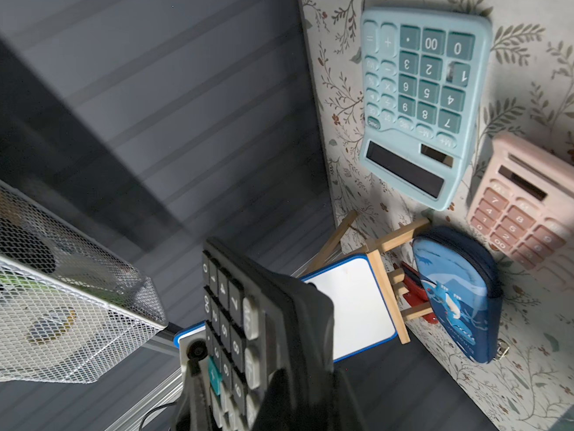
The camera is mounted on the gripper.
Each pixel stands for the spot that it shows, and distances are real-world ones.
the point at column 140, row 238 to the point at column 544, row 355 straight line: 55.1 centimetres
which farther the point at column 166, row 337 vs the point at column 544, row 355: The point at column 166, row 337
the point at column 175, row 30 distance from viewpoint: 31.7 centimetres
the point at column 140, row 238 depth (from camera): 46.7 centimetres
the point at column 179, row 114/the point at column 362, row 39 farther from lens: The point at column 179, row 114
distance from camera to the point at column 414, row 78: 23.3 centimetres
estimated 3D distance, the point at column 414, row 78 to the point at column 175, row 30: 24.5 centimetres
